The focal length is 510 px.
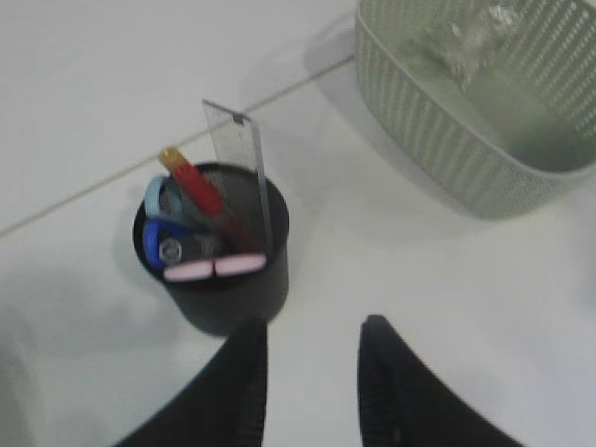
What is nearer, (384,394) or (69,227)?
(384,394)

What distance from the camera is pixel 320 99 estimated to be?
45.1 cm

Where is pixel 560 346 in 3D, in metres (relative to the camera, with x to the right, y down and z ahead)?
(0.178, 0.084, 0.349)

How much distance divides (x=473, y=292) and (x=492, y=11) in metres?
0.233

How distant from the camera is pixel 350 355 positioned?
0.346m

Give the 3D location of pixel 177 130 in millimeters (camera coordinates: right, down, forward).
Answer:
(-102, -79, 432)

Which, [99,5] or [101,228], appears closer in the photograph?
[101,228]

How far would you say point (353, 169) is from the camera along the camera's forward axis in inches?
16.35

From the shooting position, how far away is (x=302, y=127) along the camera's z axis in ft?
1.429

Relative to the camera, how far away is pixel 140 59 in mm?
470

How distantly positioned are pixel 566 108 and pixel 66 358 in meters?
0.423

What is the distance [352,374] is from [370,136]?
0.198m

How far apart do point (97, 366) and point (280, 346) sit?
0.121 m

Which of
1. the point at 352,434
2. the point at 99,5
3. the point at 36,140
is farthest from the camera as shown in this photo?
the point at 99,5

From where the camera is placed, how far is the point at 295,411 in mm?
329

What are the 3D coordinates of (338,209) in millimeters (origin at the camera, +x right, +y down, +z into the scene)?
(32, -11, 398)

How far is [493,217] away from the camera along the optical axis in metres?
0.387

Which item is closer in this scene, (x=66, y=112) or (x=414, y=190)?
(x=414, y=190)

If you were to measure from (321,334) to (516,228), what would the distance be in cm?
17.2

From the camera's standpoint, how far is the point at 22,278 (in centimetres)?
36.9

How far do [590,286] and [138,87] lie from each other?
397 mm

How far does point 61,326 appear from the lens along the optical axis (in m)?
0.354

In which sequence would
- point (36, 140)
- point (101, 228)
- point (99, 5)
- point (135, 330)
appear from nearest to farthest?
point (135, 330) < point (101, 228) < point (36, 140) < point (99, 5)
